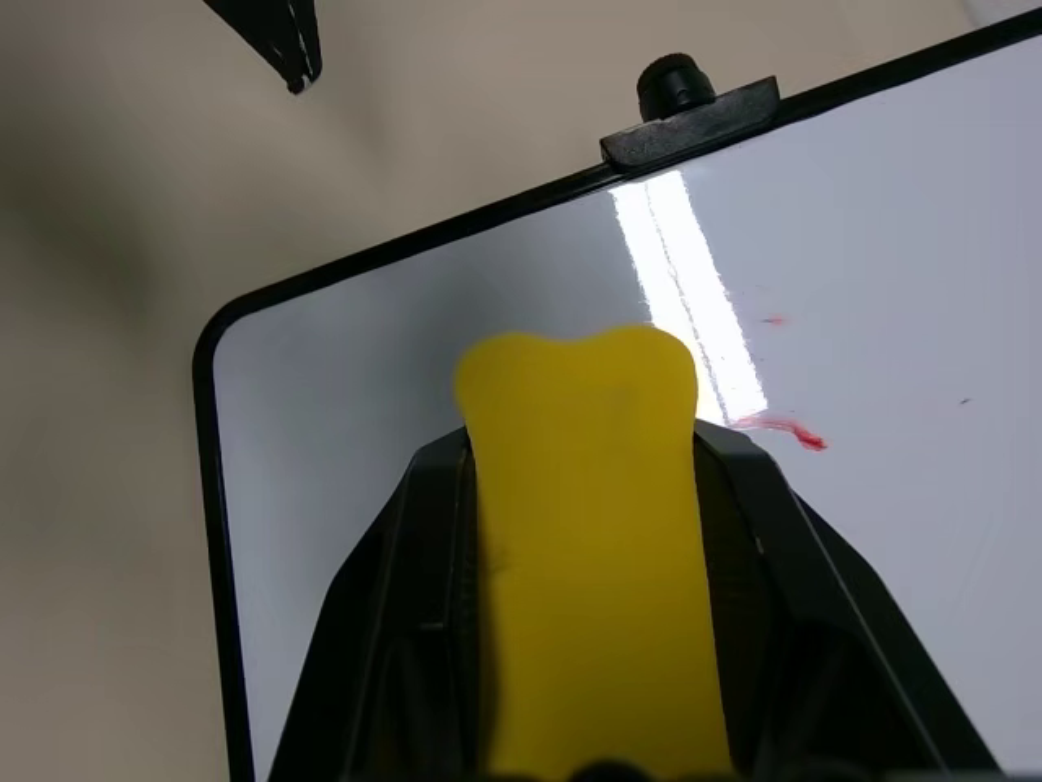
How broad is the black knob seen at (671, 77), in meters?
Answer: 0.013 m
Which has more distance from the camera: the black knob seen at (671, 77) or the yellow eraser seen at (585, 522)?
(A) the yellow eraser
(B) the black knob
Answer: (B)
